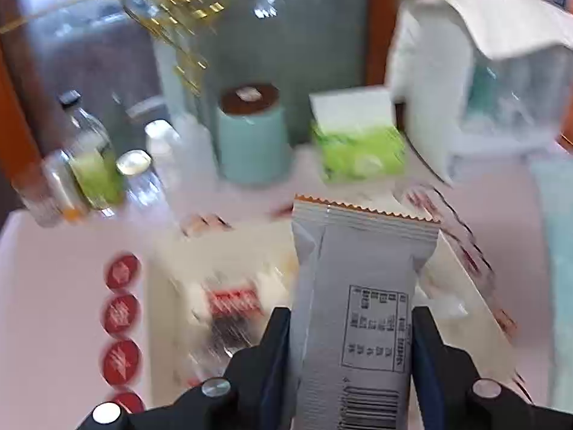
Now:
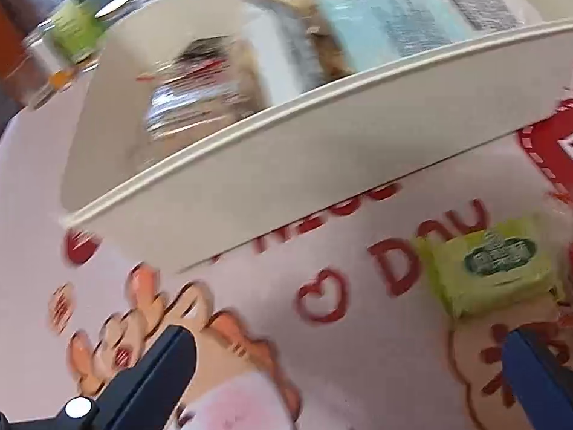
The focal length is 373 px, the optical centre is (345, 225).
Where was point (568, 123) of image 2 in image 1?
hidden
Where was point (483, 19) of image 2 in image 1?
hidden
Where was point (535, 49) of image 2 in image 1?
hidden
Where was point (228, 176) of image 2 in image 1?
out of view
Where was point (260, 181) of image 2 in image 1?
out of view
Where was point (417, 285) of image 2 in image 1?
out of view
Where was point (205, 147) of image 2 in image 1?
out of view
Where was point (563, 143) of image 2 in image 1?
hidden
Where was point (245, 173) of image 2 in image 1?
out of view
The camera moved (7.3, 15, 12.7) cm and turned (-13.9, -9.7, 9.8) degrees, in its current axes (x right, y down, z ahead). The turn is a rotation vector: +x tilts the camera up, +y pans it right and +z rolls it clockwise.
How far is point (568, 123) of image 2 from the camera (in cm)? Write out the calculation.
Match in image 1: hidden, so can't triangulate
Depth ≈ 21.6 cm
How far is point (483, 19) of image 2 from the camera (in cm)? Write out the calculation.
Match in image 1: hidden, so can't triangulate
Depth ≈ 17.6 cm
